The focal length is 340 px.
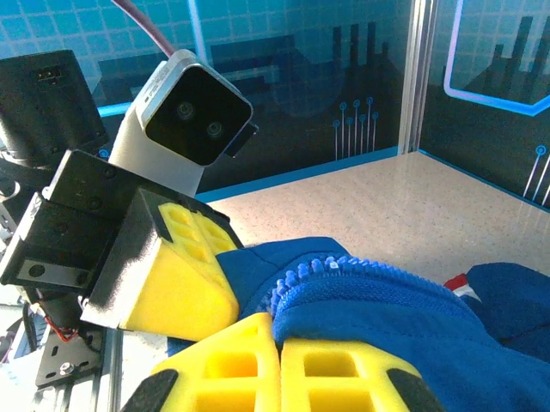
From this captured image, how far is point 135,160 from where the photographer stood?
0.535 feet

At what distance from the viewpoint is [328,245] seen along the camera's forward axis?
12.8 cm

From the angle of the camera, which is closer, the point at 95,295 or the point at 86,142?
the point at 95,295

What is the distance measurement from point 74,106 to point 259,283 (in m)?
0.168

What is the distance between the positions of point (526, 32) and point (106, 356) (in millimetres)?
811

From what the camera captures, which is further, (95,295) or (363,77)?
(363,77)

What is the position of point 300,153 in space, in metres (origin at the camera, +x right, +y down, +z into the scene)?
(0.058, -0.136, 0.813)

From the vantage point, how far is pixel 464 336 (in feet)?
0.278

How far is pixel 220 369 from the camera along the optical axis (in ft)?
0.235

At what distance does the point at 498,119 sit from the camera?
0.653 meters

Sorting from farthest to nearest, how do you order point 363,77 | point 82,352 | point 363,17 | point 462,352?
point 363,77
point 363,17
point 82,352
point 462,352

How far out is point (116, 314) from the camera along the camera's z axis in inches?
4.61

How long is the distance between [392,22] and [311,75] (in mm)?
215

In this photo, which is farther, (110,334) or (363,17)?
(363,17)

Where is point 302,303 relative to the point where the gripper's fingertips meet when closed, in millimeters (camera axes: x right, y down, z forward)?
(5, -13, -15)

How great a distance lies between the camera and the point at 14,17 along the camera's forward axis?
528mm

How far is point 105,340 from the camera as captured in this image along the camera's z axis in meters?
0.424

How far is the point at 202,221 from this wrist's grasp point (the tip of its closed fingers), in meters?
0.077

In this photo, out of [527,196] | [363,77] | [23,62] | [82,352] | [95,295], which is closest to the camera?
[95,295]

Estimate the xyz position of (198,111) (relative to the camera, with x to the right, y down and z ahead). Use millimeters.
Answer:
(-36, -46, 157)

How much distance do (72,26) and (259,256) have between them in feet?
2.077

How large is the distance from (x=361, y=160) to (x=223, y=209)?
38.4 cm

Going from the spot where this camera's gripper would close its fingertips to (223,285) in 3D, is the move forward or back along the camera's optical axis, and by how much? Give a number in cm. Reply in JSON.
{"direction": "forward", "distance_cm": 2.5}

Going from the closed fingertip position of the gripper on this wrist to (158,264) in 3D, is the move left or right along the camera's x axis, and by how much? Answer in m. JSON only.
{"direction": "left", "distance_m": 0.041}

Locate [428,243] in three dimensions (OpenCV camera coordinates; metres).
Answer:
(0.242, 0.054, 0.533)

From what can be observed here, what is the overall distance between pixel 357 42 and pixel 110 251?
2.416 ft

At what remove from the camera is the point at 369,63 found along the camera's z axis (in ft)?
2.496
